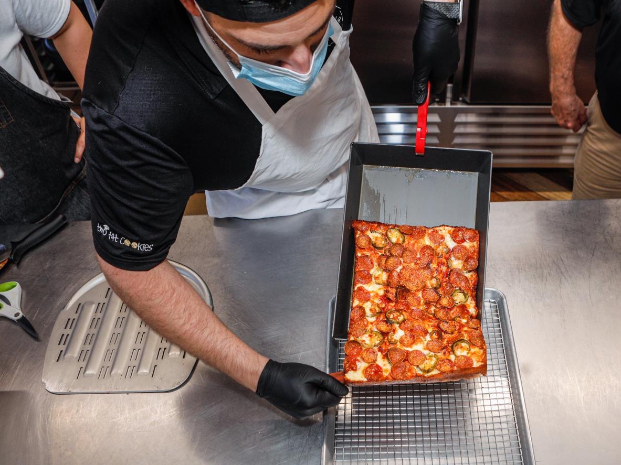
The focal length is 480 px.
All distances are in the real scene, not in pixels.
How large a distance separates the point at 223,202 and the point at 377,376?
797mm

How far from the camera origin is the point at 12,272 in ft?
5.35

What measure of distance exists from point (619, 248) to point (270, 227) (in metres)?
1.12

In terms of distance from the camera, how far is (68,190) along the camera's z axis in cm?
191

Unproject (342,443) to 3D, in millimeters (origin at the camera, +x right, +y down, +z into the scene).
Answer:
(78, 511, 1169)

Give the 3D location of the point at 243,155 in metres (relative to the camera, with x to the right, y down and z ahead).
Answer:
(-0.18, -0.20, 1.28)

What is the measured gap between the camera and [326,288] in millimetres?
1509

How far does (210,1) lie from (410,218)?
2.69 ft

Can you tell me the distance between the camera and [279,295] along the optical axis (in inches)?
59.1

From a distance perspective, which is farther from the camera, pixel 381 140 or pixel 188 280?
pixel 381 140

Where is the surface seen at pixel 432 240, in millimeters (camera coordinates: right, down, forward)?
(347, 24, 1373)

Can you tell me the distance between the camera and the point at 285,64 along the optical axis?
104 cm

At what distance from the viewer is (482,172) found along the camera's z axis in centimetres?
136

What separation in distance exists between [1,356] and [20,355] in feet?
0.19

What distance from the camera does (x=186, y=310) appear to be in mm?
1198

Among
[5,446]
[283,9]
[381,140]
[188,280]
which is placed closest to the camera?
[283,9]

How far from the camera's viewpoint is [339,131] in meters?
1.55

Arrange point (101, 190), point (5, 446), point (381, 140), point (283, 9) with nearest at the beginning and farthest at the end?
point (283, 9) → point (101, 190) → point (5, 446) → point (381, 140)

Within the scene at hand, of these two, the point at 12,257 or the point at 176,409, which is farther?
the point at 12,257

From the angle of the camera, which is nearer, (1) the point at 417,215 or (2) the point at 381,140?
(1) the point at 417,215

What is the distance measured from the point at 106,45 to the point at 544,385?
1.34m

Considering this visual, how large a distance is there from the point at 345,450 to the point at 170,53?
1.00 meters

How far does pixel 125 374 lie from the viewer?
135 cm
